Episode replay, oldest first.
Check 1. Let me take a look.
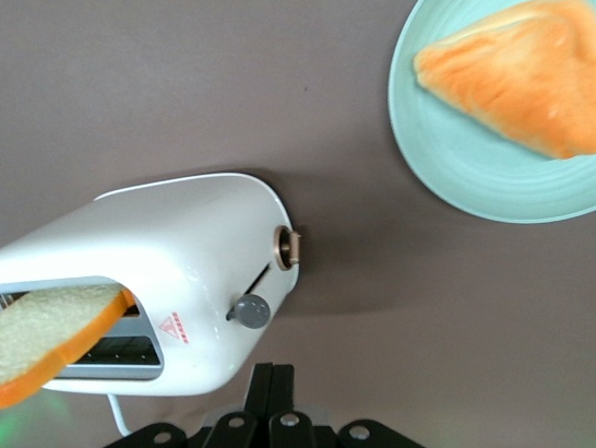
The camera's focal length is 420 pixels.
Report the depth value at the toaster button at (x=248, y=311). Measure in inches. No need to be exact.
11 inches.

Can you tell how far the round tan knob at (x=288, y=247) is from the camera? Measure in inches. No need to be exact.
14 inches.

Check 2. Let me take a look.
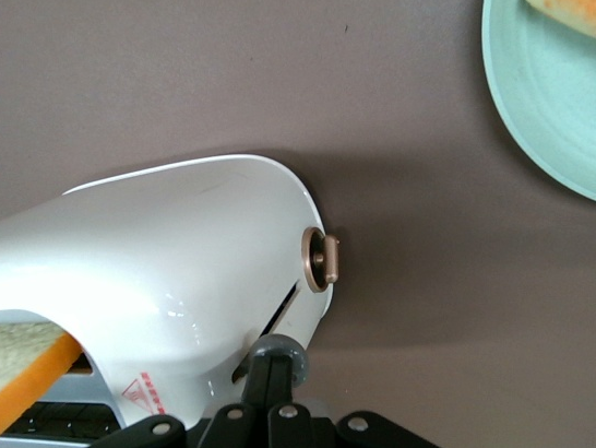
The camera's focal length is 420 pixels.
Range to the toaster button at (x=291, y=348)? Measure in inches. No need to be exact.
6 inches.

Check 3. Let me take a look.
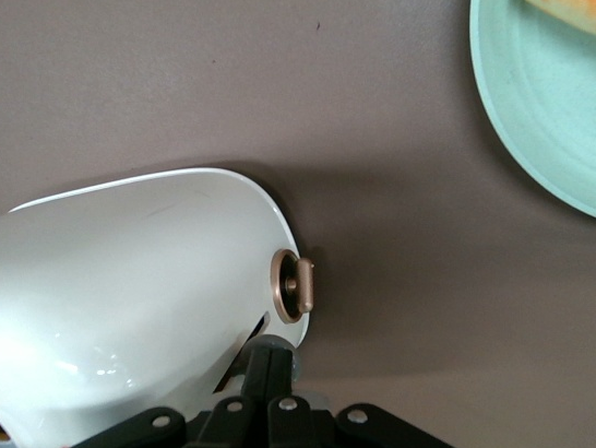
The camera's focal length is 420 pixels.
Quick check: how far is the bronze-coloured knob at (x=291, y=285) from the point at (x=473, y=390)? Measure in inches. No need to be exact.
6 inches.

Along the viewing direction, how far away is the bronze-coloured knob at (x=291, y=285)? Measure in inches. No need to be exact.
9 inches.

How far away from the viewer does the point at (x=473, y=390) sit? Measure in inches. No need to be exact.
10 inches.

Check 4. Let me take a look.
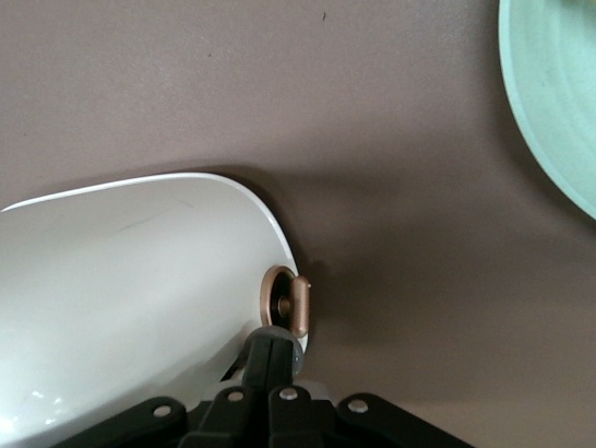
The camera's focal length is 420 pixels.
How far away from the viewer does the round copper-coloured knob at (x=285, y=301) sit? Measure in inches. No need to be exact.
8 inches.

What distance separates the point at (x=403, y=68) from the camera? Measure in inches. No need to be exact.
7 inches.

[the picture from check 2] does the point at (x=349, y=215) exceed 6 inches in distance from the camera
Yes.

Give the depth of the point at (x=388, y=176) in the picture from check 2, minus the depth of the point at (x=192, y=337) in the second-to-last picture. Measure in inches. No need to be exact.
5 inches.

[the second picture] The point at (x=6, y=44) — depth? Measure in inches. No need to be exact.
12 inches.

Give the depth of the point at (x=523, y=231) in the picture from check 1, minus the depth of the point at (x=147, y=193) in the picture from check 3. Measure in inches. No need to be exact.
5 inches.

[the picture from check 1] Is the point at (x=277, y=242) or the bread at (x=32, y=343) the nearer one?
The bread at (x=32, y=343).

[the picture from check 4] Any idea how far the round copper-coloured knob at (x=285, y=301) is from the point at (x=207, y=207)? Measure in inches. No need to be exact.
2 inches.

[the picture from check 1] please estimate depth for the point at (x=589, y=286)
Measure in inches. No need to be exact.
13 inches.

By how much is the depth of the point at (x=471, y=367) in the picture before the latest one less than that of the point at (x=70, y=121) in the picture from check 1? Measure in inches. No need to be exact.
7 inches.

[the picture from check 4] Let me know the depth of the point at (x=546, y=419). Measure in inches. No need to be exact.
9 inches.

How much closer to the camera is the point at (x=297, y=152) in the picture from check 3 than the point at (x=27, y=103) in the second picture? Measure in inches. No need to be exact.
3 inches.

